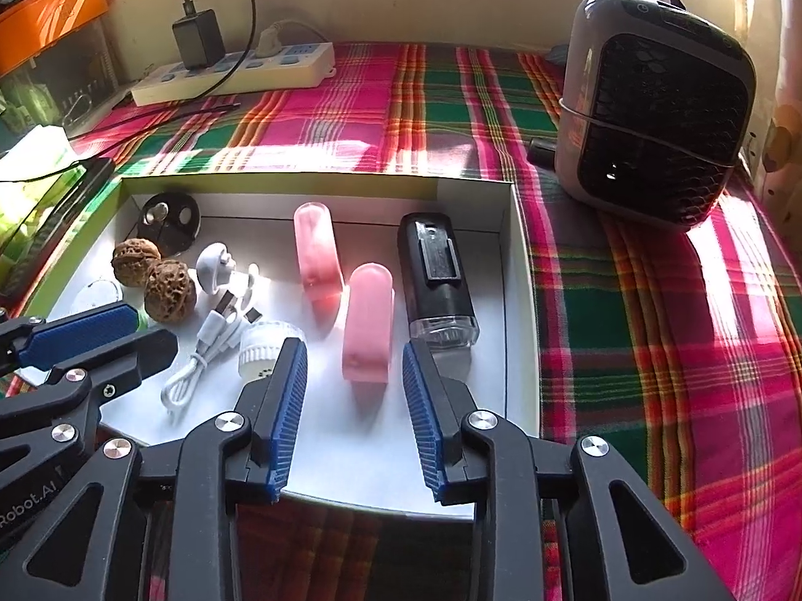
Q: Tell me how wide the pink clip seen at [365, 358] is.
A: 0.7 in
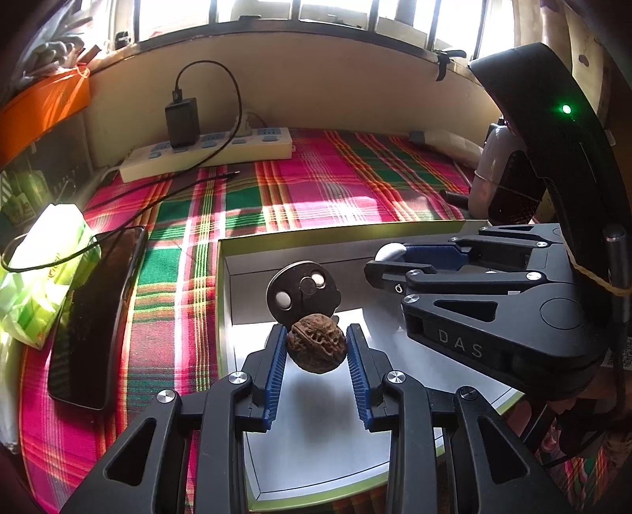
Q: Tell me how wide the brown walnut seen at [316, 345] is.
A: 1.1 in
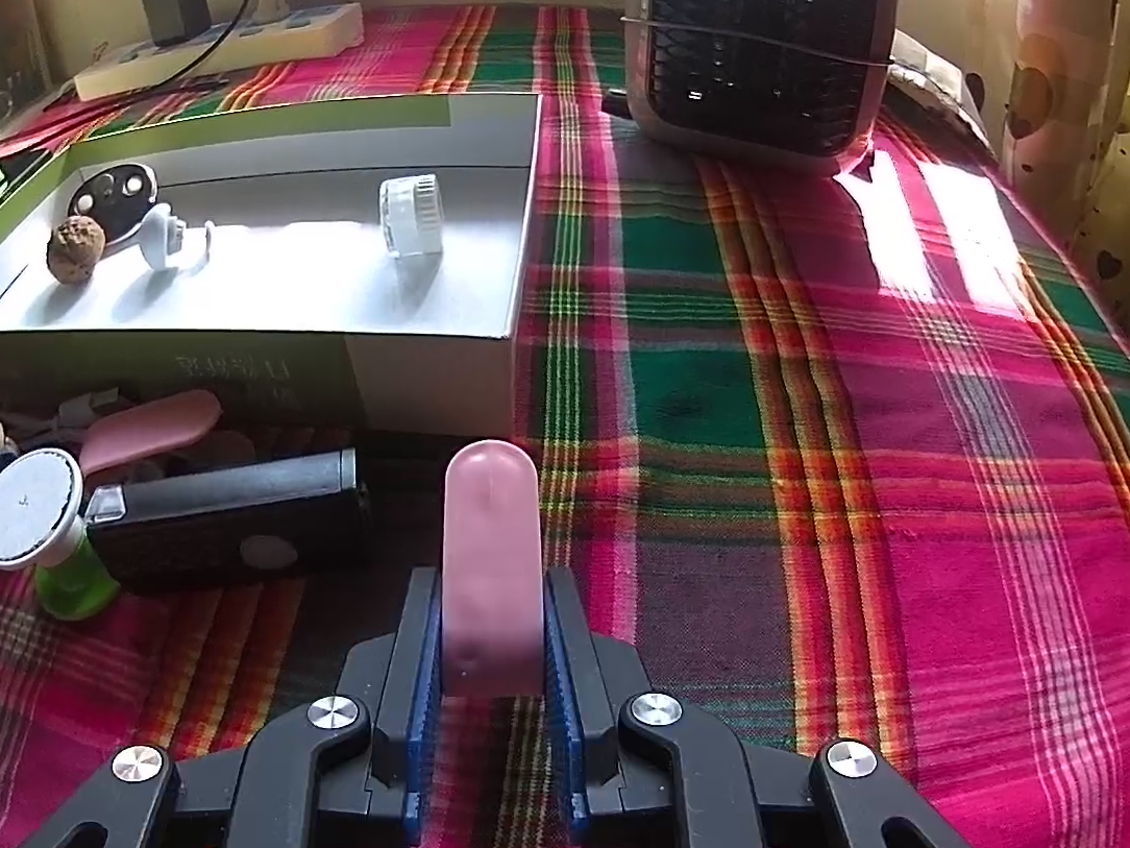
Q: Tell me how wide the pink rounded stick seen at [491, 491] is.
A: 0.7 in
